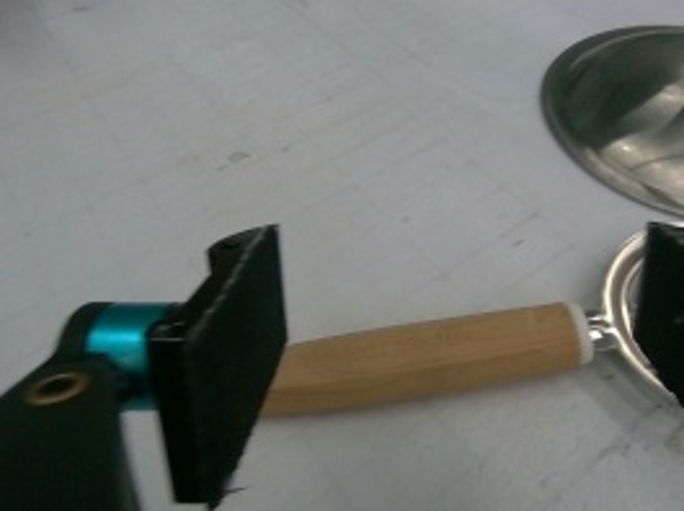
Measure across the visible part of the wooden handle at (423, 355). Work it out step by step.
True size ≈ 2.1 cm
Edges: (418, 322), (430, 394)
Apparent size = sqrt((430 - 418)^2 + (394 - 322)^2) = 73 px
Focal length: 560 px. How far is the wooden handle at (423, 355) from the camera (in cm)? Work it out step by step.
Depth = focal length * true size / apparent size = 560 * 2.1 / 73 = 16.1 cm
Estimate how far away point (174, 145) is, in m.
0.253
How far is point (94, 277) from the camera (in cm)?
20.5
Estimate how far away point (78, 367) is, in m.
0.066
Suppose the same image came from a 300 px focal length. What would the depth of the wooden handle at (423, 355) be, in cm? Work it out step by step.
Depth = focal length * true size / apparent size = 300 * 2.1 / 73 = 8.6 cm
